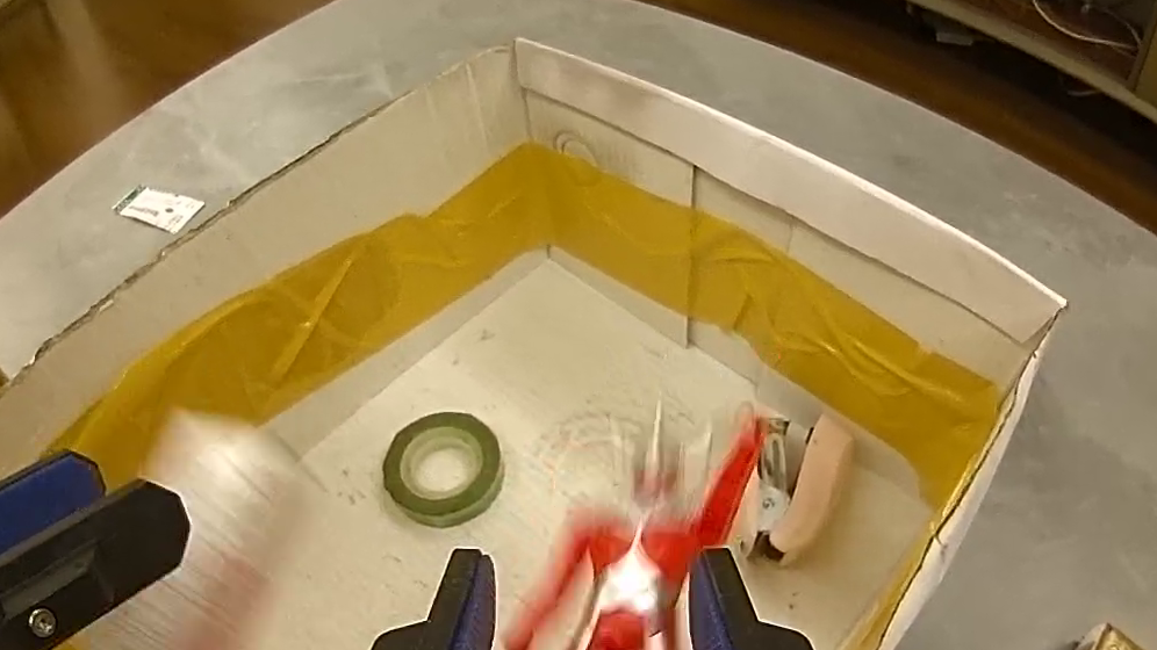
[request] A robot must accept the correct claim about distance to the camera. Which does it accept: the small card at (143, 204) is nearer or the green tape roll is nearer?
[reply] the green tape roll is nearer
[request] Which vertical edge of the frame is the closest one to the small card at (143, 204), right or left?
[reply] left
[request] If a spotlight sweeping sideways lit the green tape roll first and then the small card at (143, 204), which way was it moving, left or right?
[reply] left
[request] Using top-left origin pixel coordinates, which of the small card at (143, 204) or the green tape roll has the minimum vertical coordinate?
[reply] the small card
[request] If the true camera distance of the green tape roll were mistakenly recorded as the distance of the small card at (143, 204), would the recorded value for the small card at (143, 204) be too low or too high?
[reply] too low
